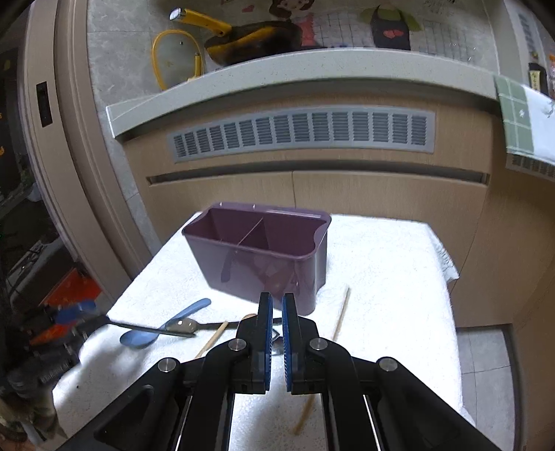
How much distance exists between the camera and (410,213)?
16.54 inches

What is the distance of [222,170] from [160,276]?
28.0 centimetres

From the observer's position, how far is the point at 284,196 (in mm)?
498

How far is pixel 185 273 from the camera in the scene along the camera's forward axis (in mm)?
382

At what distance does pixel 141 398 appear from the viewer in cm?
4.3

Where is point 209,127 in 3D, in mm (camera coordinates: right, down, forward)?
(-149, -218, 456)

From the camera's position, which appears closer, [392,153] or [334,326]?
[334,326]

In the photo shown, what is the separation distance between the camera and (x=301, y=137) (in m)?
0.414

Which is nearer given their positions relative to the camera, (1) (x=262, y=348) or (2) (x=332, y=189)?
(1) (x=262, y=348)

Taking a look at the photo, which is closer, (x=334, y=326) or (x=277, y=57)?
(x=334, y=326)

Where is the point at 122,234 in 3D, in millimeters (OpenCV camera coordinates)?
(-471, 20, 579)

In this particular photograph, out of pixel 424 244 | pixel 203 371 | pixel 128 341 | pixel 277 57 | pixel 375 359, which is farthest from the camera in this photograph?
pixel 424 244

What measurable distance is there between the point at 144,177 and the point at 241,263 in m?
0.525

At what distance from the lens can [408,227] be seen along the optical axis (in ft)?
1.309

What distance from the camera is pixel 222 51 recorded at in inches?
19.68

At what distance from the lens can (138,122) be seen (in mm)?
465

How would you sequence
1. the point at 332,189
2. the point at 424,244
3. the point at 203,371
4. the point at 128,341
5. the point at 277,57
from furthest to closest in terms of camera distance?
the point at 332,189
the point at 424,244
the point at 277,57
the point at 128,341
the point at 203,371

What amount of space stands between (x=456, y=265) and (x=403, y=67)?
0.465 metres

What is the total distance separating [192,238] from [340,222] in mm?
290

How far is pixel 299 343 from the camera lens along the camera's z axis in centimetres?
7.5

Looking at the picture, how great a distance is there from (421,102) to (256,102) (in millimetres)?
314

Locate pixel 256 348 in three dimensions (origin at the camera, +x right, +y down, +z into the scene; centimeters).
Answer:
(-0.8, 4.5, 7.4)

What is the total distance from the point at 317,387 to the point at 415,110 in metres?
0.434
